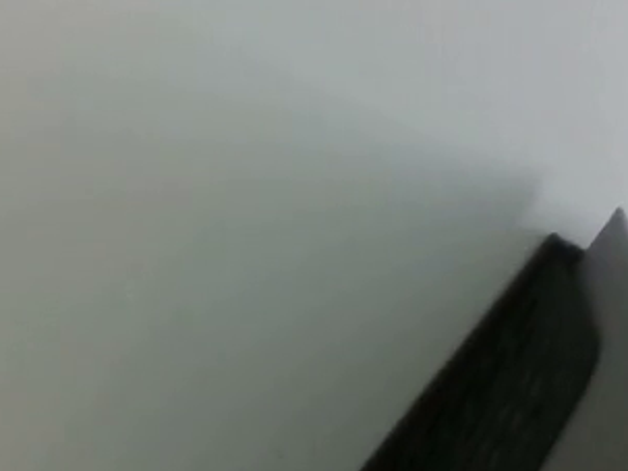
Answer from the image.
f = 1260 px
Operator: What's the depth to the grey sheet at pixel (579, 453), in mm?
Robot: 491 mm
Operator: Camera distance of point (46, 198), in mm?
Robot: 548 mm
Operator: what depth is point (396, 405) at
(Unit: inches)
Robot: 24.3 in
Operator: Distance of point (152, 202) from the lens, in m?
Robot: 0.552 m
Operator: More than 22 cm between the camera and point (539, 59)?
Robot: Yep
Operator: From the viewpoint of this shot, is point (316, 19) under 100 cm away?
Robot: Yep
